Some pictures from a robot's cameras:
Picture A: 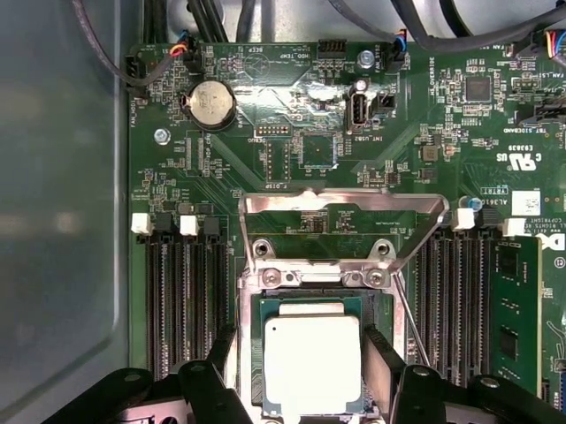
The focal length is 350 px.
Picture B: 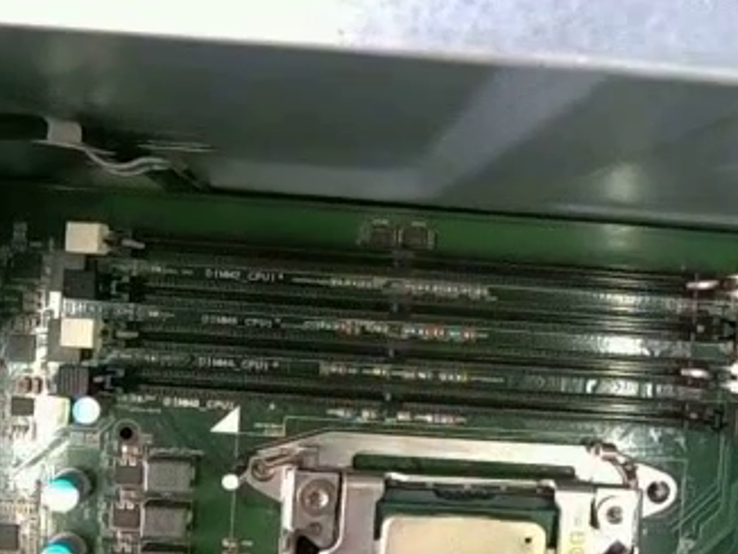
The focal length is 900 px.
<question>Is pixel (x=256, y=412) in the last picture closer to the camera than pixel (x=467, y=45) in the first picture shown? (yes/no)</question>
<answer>No.</answer>
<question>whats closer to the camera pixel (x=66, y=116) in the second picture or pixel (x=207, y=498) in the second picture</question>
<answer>Pixel (x=66, y=116) in the second picture.</answer>
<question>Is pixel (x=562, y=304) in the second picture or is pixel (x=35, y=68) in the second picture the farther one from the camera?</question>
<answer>Pixel (x=562, y=304) in the second picture.</answer>
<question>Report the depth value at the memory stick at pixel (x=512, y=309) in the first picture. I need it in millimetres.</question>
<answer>143 millimeters.</answer>
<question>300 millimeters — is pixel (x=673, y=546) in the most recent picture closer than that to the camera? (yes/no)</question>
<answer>Yes.</answer>
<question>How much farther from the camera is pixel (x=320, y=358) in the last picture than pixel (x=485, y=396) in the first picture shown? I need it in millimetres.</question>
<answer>121 millimeters.</answer>
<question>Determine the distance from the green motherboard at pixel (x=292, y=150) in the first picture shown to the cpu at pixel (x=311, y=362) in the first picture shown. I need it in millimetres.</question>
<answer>95 millimeters.</answer>
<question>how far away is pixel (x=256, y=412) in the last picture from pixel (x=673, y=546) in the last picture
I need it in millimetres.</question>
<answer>107 millimeters.</answer>
